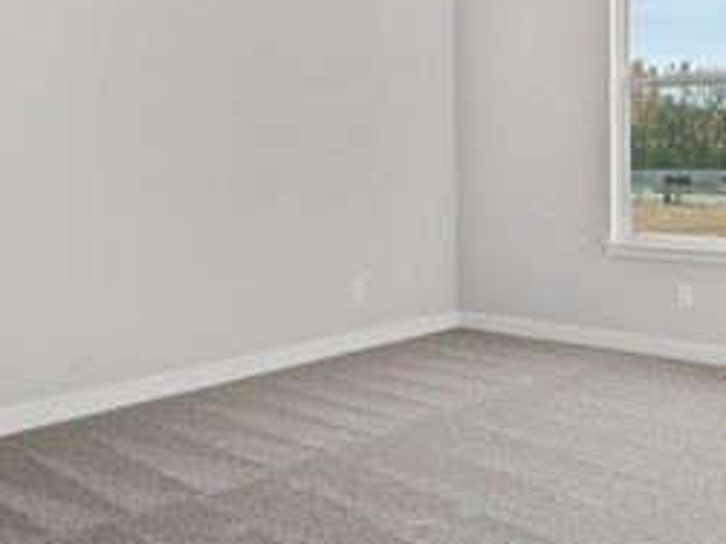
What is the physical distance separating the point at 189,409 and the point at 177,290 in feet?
1.92

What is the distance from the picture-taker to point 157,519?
10.2 ft

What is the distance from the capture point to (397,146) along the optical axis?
5588 millimetres

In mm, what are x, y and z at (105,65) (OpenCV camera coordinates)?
(-1104, -911, 4248)

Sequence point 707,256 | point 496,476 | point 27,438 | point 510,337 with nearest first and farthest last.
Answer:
point 496,476 < point 27,438 < point 707,256 < point 510,337

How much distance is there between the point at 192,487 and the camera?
3387 mm

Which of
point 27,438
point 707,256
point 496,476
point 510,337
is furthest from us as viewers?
point 510,337

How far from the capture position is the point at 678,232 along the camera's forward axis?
507cm

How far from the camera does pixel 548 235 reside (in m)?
5.55

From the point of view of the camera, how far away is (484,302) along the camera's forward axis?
5.92 m

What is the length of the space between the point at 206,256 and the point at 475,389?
1.43 meters

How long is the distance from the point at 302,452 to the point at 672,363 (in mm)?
2190

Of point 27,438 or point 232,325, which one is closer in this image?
point 27,438

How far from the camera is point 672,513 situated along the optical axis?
116 inches

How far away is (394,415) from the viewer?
4140 mm

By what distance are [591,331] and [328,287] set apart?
1508mm

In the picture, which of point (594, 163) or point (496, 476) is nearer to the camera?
point (496, 476)

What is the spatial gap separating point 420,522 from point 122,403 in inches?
75.1

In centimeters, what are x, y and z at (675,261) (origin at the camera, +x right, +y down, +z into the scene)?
(168, -5, 497)

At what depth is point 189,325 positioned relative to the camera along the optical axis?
4683 mm

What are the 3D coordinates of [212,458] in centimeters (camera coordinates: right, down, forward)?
(-53, 67, 368)

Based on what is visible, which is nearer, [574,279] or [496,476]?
[496,476]

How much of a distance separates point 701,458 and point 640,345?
5.78ft
